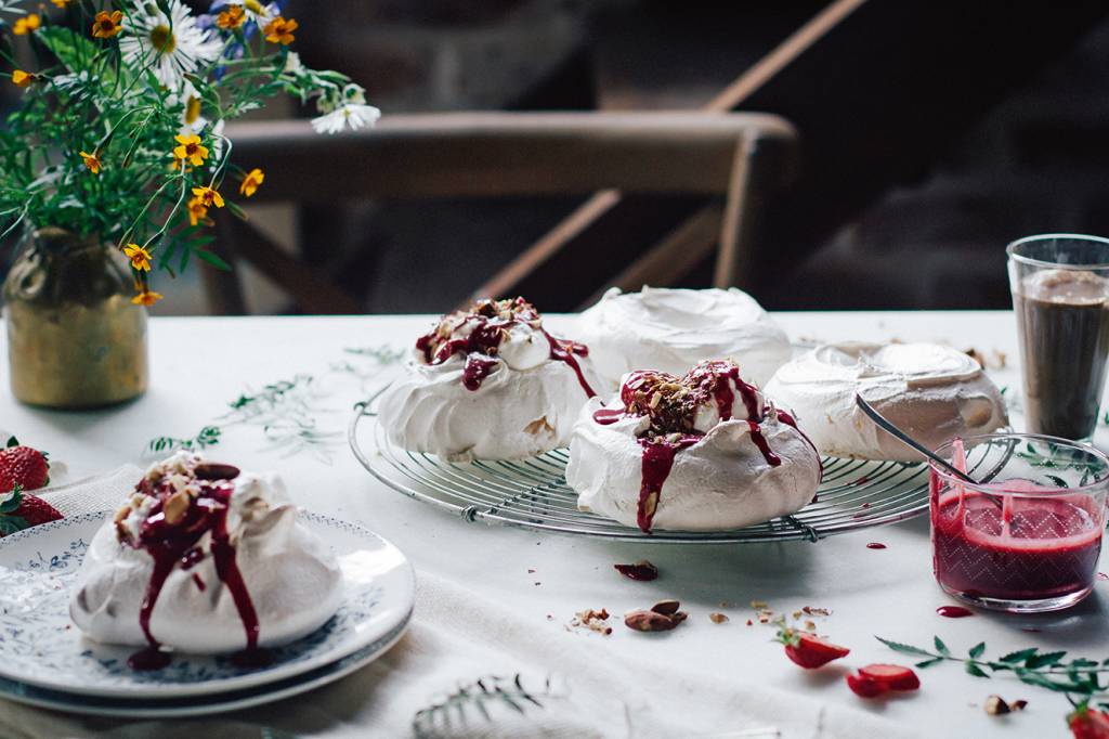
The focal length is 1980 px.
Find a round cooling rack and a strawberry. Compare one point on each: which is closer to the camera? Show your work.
Round cooling rack: at (560, 503), depth: about 90.1 cm
Strawberry: at (810, 648), depth: about 76.5 cm
Compare the depths: 76.5 < 90.1
Closer to the camera: strawberry
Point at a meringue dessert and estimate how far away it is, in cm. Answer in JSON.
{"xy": [205, 567], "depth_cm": 74.4}
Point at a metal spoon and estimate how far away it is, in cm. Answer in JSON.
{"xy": [910, 440], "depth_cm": 83.2}
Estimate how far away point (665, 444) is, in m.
0.849
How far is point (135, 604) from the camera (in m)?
0.740
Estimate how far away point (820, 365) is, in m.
0.951
